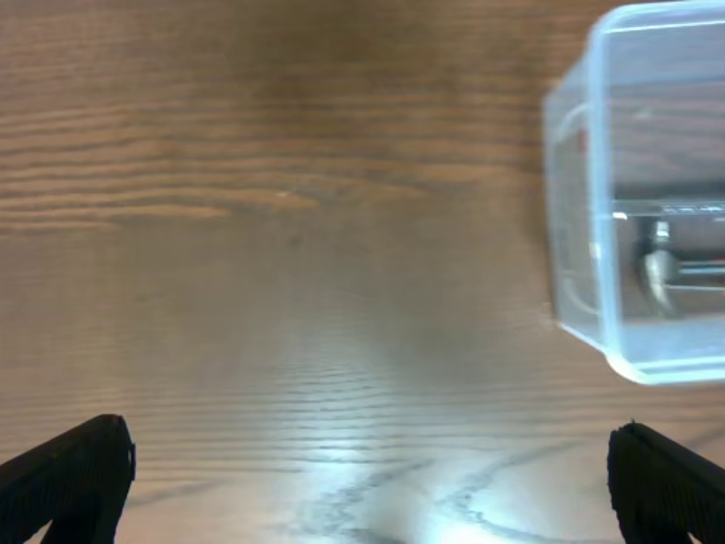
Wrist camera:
* **distance from camera to the spot at (11, 123):** 33 cm
* **Euclidean distance the spot at (222, 488) to the spot at (23, 390):** 15 cm
* **the spot at (23, 390) depth from viewpoint:** 33 cm
* **camera-to-spot at (222, 488) distance:** 34 cm
